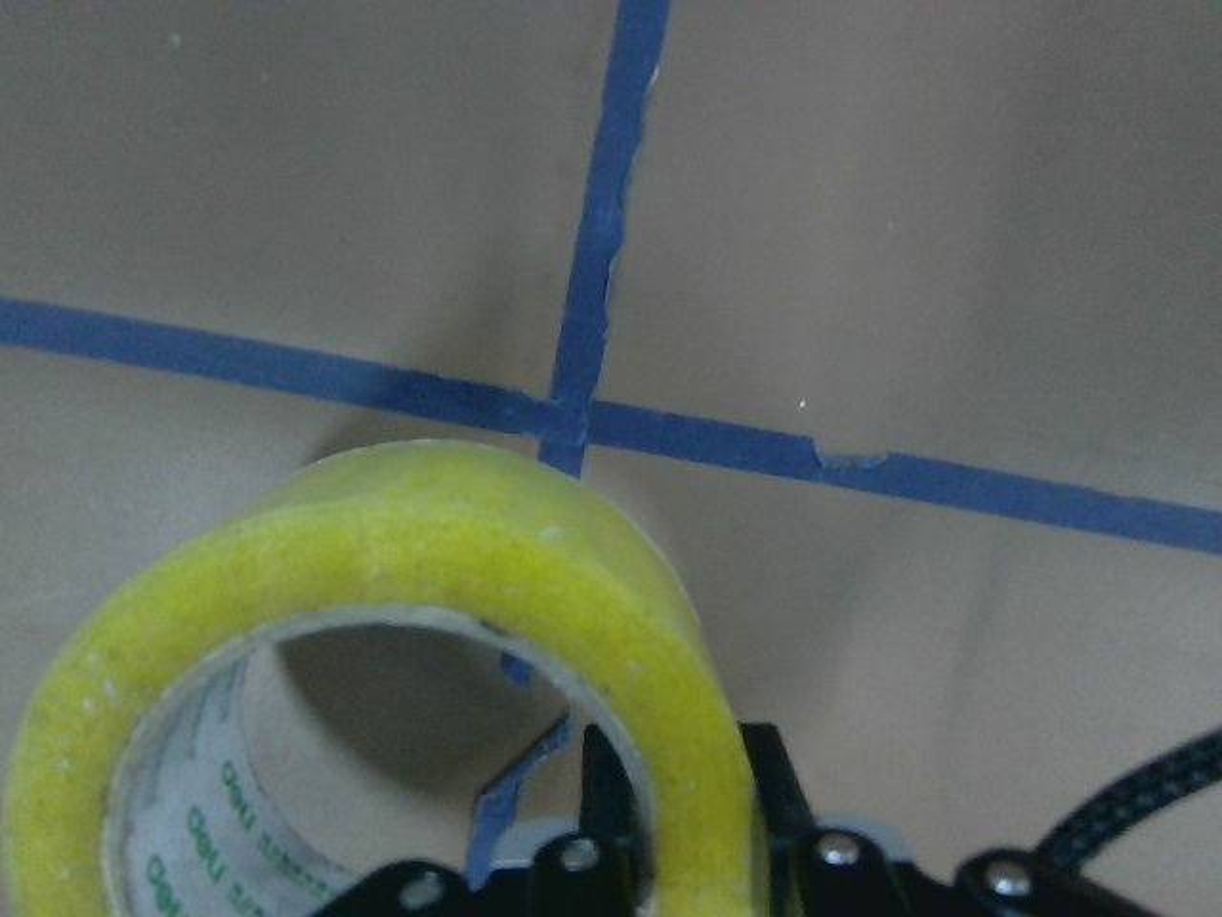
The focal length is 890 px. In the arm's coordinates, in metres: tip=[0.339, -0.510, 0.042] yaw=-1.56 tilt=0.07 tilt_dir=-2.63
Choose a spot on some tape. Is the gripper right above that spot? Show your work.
Tape: pixel (138, 810)
Where the gripper would land: (680, 780)
Error right in the picture: about -0.085 m
Error up in the picture: about 0.011 m, ignoring height (the point only appears below the landing spot because of the viewpoint)
Picture right, in the arm's axes = (cos(yaw), sin(yaw)) = (cos(-1.56), sin(-1.56)) = (0.011, -1.000)
Picture up, in the arm's axes = (-sin(yaw), cos(yaw)) = (1.000, 0.011)
Move = error right * picture right + error up * picture up = -0.085 * (0.011, -1.000) + 0.011 * (1.000, 0.011) = (0.010, 0.085) m
New position = tip + move = (0.339, -0.510) + (0.010, 0.085) = (0.349, -0.425) m
Distance to move = sqrt(0.010^2 + 0.085^2) = 0.086 m
Lined up (within 0.02 m)? 0.086 >= 0.02, so no
